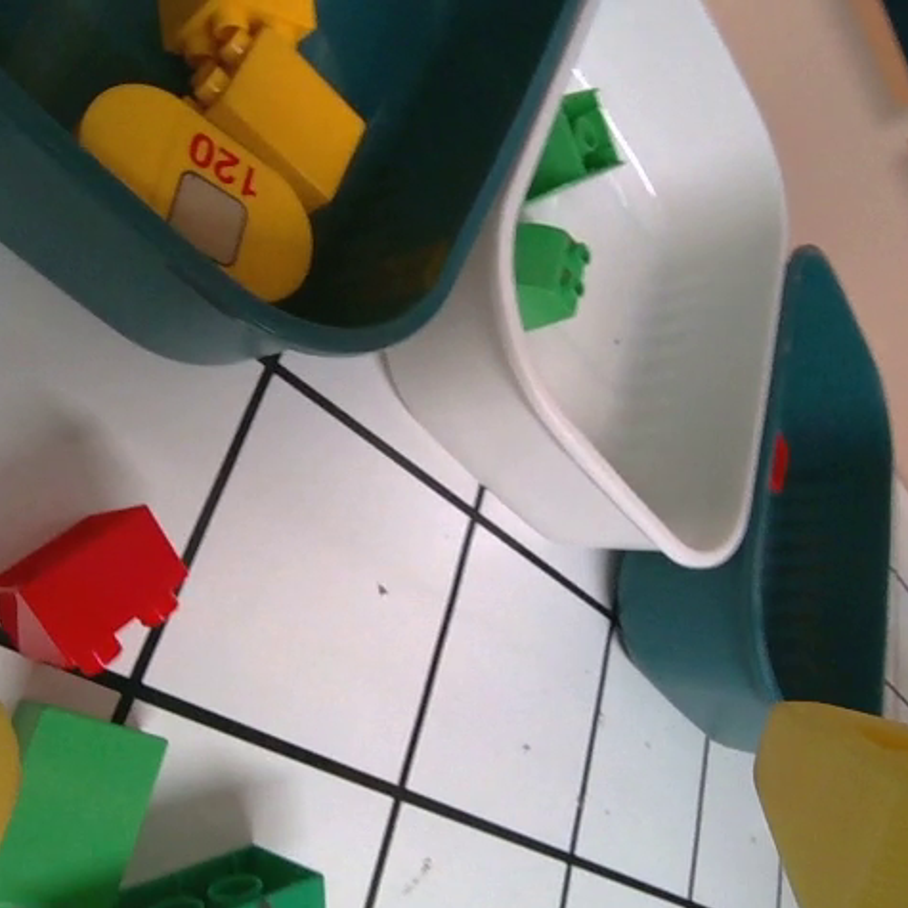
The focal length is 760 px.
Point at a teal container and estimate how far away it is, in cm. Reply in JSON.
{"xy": [746, 635], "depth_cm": 27.5}
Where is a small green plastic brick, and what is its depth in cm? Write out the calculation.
Location: (245, 884)
Endpoints: (150, 882), (322, 882)
Size in pixels = 322 - 150 = 172 px
True size ~ 4.3 cm
Depth = focal length * true size / size in pixels = 760 * 4.3 / 172 = 19.0 cm
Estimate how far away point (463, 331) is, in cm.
22.0
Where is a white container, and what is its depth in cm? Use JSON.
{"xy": [610, 421], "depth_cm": 34.9}
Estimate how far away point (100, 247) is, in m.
0.15
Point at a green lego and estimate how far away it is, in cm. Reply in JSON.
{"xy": [86, 769], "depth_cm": 16.3}
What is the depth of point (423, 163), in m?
0.24
